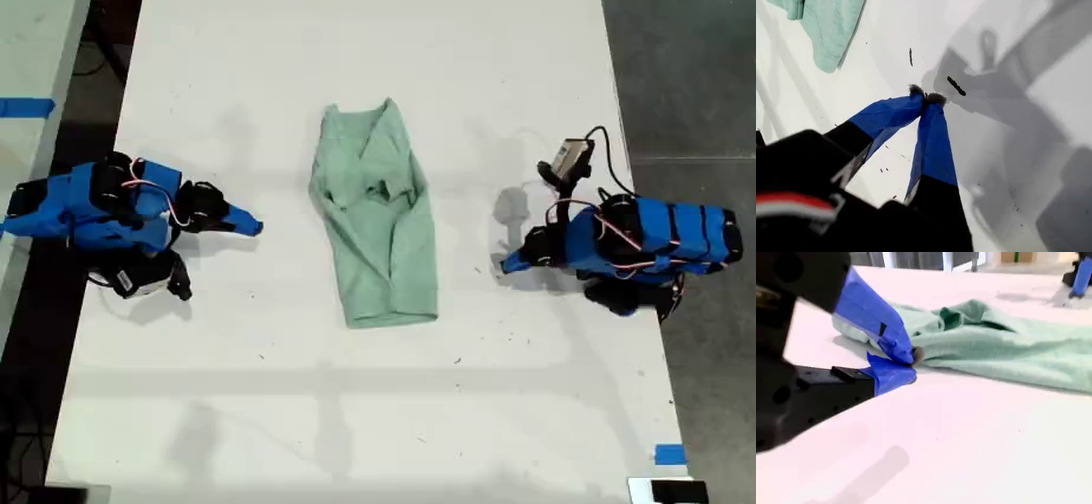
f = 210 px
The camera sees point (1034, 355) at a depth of 0.148 m.
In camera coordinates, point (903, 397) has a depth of 0.144 m.
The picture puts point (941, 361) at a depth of 0.157 m.
